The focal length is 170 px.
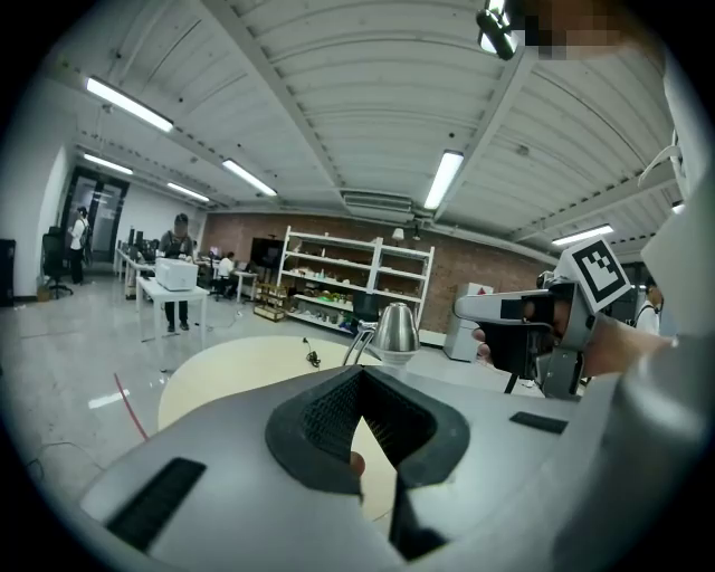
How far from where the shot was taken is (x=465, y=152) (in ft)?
4.74

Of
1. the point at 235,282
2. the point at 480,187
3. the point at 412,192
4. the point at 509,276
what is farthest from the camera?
the point at 235,282

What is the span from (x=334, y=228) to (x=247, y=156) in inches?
90.66

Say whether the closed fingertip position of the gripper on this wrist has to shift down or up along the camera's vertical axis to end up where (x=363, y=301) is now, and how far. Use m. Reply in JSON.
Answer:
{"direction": "down", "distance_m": 0.224}

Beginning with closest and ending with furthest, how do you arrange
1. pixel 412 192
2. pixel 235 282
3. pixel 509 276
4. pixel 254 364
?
pixel 254 364 < pixel 412 192 < pixel 509 276 < pixel 235 282

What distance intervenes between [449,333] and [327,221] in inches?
145.80

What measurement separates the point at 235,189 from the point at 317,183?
95.70 inches

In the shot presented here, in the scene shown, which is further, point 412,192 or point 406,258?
point 406,258

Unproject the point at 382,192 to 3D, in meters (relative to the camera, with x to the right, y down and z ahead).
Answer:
(0.394, -1.536, 2.622)

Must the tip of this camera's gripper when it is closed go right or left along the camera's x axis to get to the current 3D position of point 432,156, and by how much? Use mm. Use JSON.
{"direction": "right", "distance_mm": 914}

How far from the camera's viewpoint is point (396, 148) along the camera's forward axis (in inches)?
68.28

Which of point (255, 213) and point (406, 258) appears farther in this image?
point (255, 213)

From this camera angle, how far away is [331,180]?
2.52 metres

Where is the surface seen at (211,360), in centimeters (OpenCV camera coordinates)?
(-61.7, 32.0, 53.9)

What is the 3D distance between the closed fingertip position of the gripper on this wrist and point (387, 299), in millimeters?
3453

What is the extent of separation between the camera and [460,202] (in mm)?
2606

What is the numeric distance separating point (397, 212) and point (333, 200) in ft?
5.15

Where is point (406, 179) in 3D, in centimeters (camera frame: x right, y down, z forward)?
(74.0, -165.6, 237.0)

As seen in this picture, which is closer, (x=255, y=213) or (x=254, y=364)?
(x=254, y=364)

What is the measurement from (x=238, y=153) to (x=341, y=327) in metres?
3.62

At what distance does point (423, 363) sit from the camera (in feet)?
8.43

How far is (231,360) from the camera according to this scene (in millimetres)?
599

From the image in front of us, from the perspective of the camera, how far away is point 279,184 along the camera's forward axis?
3201 mm

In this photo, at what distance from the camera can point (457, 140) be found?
1342mm

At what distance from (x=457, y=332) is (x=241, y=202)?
647.5 cm

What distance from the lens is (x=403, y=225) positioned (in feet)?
11.64

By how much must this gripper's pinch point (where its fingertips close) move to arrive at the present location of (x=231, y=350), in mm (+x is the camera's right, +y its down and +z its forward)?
(-613, 262, 553)
